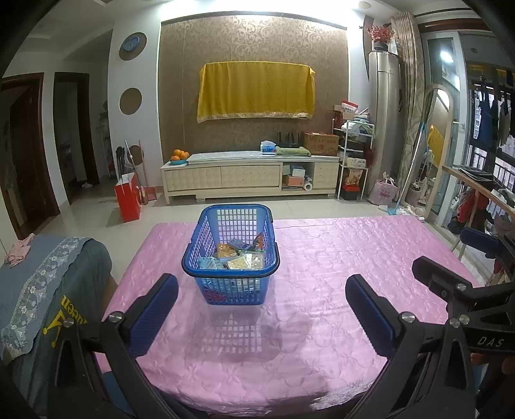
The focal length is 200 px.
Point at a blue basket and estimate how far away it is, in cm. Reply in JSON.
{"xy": [220, 223], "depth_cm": 54.1}
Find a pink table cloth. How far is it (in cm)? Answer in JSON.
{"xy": [299, 351], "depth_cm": 29.3}
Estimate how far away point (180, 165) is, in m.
1.62
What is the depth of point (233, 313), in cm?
37.1
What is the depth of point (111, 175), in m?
2.53
